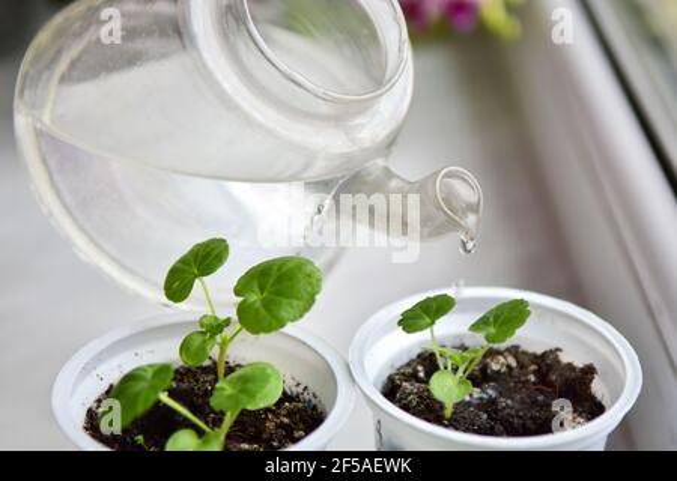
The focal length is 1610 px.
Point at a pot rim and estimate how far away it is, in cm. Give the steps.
Pixel: (175, 319)
Edges: (57, 376), (352, 385)
Size in pixels = sqrt((352 - 57)^2 + (385 - 376)^2) = 295 px
Physical size: about 7.3 cm
Depth = focal length * physical size / size in pixels = 1610 * 7.3 / 295 = 39.8 cm
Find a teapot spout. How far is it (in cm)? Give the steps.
Pixel: (417, 203)
Edges: (336, 191), (480, 212)
Size in pixels = sqrt((480 - 336)^2 + (212 - 191)^2) = 146 px
Physical size: about 3.9 cm
Depth = focal length * physical size / size in pixels = 1610 * 3.9 / 146 = 43.0 cm
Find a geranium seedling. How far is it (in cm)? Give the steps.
Pixel: (255, 316)
Edges: (166, 448), (283, 257)
Size in pixels = sqrt((283 - 166)^2 + (448 - 257)^2) = 224 px
Physical size: about 5.3 cm
Depth = focal length * physical size / size in pixels = 1610 * 5.3 / 224 = 38.1 cm
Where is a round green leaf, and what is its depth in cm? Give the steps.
Pixel: (277, 293)
Edges: (238, 319), (316, 266)
Size in pixels = sqrt((316 - 238)^2 + (319 - 266)^2) = 94 px
Physical size: about 2.2 cm
Depth = focal length * physical size / size in pixels = 1610 * 2.2 / 94 = 37.7 cm
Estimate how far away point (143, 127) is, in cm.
41.6
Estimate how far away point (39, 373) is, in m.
0.473
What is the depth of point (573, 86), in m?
0.538
